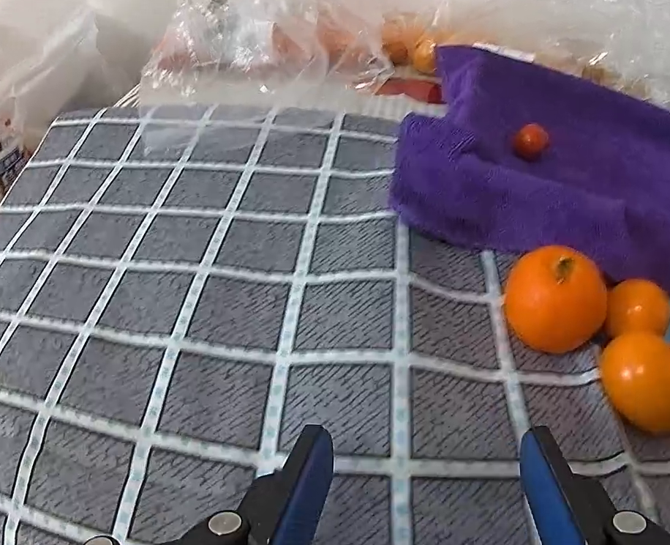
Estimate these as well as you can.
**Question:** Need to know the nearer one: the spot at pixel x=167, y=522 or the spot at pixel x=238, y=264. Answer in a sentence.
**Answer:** That would be the spot at pixel x=167, y=522.

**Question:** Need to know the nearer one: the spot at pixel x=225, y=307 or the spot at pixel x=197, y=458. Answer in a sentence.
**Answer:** That would be the spot at pixel x=197, y=458.

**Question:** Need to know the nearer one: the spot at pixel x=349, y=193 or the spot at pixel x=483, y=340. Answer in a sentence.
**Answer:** That would be the spot at pixel x=483, y=340.

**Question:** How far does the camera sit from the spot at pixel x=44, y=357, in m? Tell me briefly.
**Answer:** Roughly 0.153 m from the viewpoint.

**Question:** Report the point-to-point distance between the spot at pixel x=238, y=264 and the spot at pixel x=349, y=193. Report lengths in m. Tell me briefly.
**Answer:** 0.070 m

